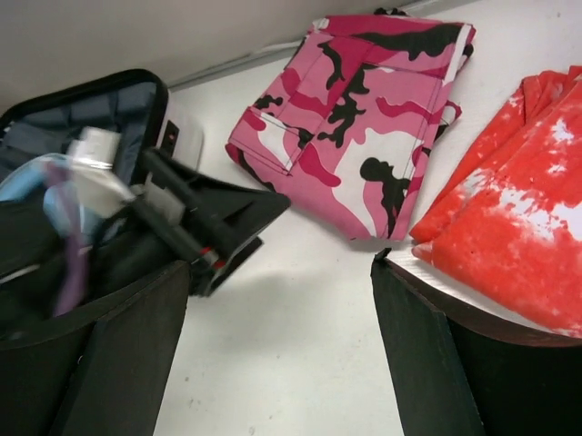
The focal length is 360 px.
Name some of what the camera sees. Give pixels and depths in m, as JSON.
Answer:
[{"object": "folded pink camouflage garment", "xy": [364, 109], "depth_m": 0.445}]

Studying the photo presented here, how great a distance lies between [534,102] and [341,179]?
0.716 ft

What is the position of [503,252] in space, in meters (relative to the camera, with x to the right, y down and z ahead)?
(0.191, 0.028, 0.322)

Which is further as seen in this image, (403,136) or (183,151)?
(183,151)

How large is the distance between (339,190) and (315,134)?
97 mm

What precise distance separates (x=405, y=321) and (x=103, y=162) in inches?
10.37

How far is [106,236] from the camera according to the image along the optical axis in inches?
10.64

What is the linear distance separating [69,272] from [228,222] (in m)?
0.106

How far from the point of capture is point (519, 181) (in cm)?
33.9

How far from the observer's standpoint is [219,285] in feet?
1.139

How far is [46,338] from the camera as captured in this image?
7.1cm

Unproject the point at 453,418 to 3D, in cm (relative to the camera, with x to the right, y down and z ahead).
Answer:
(3.4, 4.2, 7.5)

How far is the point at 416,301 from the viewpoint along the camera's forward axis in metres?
0.096

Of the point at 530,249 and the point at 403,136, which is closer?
the point at 530,249

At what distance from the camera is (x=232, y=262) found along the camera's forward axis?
0.359m

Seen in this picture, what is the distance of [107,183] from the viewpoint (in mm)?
267

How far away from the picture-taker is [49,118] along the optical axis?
0.643 metres

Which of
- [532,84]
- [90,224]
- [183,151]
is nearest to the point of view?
[90,224]
